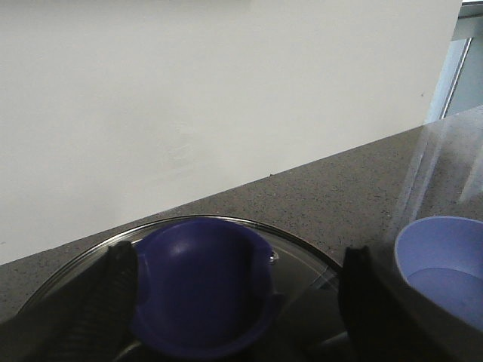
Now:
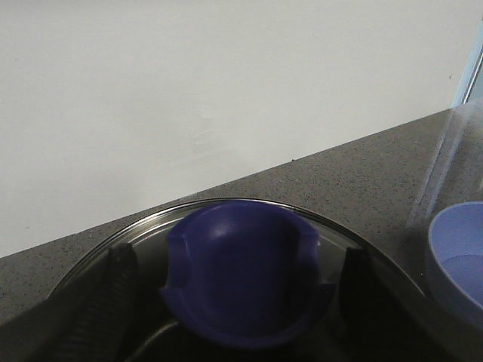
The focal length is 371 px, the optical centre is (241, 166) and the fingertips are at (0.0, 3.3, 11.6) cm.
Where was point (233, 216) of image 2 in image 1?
[192, 234]
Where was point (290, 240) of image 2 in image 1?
[245, 255]
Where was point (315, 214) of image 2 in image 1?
[279, 228]
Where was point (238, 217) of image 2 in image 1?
[196, 235]
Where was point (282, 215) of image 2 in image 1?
[239, 231]
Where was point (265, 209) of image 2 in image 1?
[223, 226]
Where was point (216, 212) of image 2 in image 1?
[176, 230]
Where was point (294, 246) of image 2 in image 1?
[249, 260]
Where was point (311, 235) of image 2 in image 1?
[264, 250]
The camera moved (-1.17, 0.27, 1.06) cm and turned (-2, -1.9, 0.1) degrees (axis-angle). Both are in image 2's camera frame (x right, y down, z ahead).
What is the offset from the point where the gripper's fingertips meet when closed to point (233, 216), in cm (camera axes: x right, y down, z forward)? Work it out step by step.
Match in image 1: (192, 234)
Lens distortion: small
Corrected for the turn = (192, 234) rotated by (2, 1.9, -0.1) degrees = (205, 221)
Parallax in x = 205 - 233 = -28 px
Pixels from centre = 205 - 241 = -36 px
Depth = (focal length · move right - pixels from centre · move ahead) / parallax = (371 · (-1.17) - (-36) · 1.06) / (-28) = (-434.07 - (-38.16)) / (-28) = -395.91 / (-28) = 14.1 cm
Right of the camera = (x - centre x) · depth / focal length = (233 - 241) · 14.1 / 371 = -0.3 cm
Down from the camera = (y - centre y) · depth / focal length = (216 - 166) · 14.1 / 371 = 1.9 cm
From the fingertips = (right, down, depth) - fingertips = (-0.3, 1.9, 14.1) - (0.0, 3.3, 11.6) = (-0.3, -1.4, 2.5) cm
Between the fingers? no
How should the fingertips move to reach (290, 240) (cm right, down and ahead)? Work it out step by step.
Match in image 1: (245, 255)
Lens distortion: small
Corrected for the turn = (245, 255) rotated by (2, 1.9, -0.1) degrees = (257, 241)
Parallax in x = 257 - 290 = -33 px
Pixels from centre = 257 - 241 = 16 px
Depth = (focal length · move right - pixels from centre · move ahead) / parallax = (371 · (-1.17) - 16 · 1.06) / (-33) = (-434.07 - 16.96) / (-33) = -451.03 / (-33) = 13.7 cm
Right of the camera = (x - centre x) · depth / focal length = (290 - 241) · 13.7 / 371 = 1.8 cm
Down from the camera = (y - centre y) · depth / focal length = (240 - 166) · 13.7 / 371 = 2.7 cm
From the fingertips = (right, down, depth) - fingertips = (1.8, 2.7, 13.7) - (0.0, 3.3, 11.6) = (1.8, -0.6, 2.1) cm
Between the fingers? no
